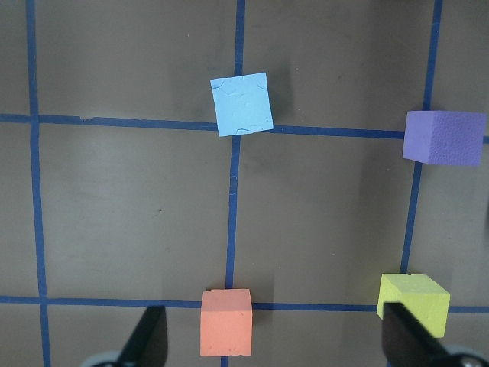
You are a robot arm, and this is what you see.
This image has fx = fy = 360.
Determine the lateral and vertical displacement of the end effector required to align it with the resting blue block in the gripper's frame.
0.017 m to the left, 0.118 m up

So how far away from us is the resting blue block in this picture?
0.375 m

